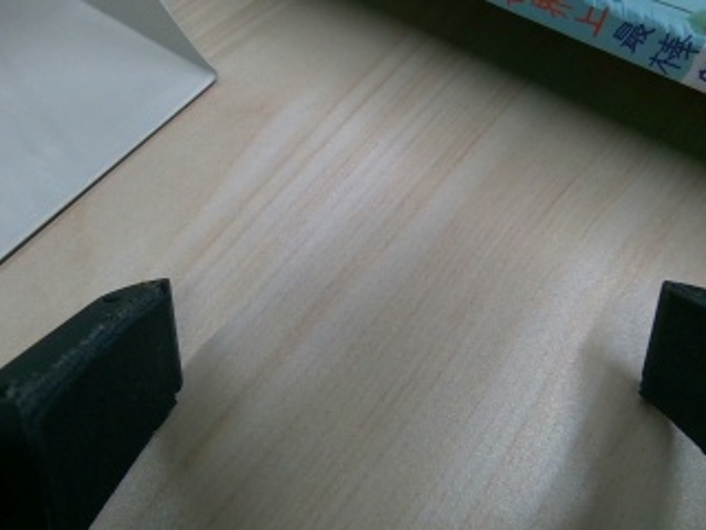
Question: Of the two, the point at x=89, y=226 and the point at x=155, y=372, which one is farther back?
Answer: the point at x=89, y=226

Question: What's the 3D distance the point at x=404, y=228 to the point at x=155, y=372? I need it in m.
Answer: about 0.061 m

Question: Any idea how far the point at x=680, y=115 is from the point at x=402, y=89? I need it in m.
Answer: about 0.075 m

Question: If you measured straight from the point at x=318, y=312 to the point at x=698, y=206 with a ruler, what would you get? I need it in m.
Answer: about 0.094 m

